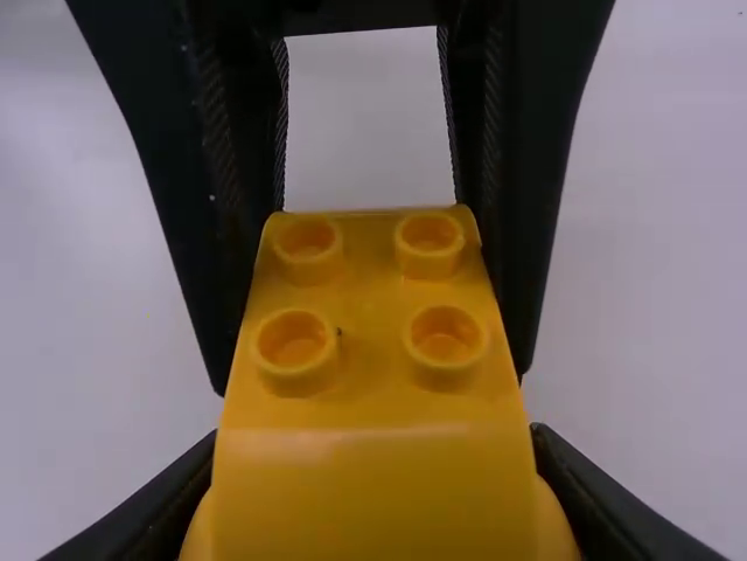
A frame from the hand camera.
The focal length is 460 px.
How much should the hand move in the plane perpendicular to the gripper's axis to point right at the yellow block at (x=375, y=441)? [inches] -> left by 0.0 and up by 1.3
